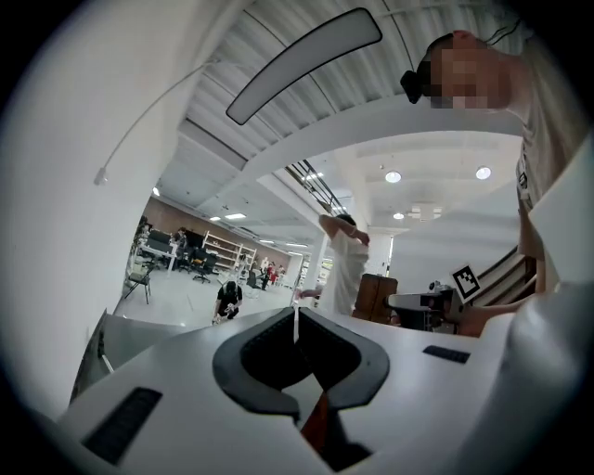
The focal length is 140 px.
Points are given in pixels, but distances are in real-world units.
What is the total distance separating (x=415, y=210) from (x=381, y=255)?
2.869m

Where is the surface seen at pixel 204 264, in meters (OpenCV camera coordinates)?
(-3.630, 1.057, 4.921)

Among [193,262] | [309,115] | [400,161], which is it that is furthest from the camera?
[193,262]

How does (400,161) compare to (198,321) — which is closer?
(198,321)

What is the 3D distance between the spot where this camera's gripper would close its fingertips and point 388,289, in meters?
0.541

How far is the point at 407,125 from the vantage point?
2.186 feet

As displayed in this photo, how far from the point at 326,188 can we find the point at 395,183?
377.1 centimetres

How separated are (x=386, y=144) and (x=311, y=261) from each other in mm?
4679

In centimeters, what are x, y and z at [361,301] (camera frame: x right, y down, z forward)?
(27.2, 26.5, 53.0)

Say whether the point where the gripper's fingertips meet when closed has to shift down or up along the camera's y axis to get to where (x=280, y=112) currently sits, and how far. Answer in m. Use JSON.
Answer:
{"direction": "up", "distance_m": 1.316}

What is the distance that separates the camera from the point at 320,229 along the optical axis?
3.570 metres

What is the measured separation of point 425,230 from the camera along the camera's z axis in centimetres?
146.7

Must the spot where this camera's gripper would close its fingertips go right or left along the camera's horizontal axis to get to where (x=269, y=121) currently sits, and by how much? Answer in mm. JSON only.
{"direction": "left", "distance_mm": 302}

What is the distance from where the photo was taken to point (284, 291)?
6.637m

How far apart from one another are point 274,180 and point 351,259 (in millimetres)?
2027

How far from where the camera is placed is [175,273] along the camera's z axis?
412.7 cm

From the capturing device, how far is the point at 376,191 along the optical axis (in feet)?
20.046

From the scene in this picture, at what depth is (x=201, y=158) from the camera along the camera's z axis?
2.149 meters

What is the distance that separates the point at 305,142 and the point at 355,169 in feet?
16.073

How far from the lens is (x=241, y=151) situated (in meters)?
1.848

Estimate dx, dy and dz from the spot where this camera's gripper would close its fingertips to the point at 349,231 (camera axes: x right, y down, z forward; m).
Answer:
(0.342, -0.098, 0.786)

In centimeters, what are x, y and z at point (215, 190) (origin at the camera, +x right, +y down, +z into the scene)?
(-220.7, -130.4, 342.1)

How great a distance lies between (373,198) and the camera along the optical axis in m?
6.605

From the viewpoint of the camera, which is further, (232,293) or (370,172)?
(370,172)

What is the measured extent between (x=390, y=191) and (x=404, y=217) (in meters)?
1.801

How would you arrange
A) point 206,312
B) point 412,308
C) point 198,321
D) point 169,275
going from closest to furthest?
1. point 412,308
2. point 198,321
3. point 206,312
4. point 169,275
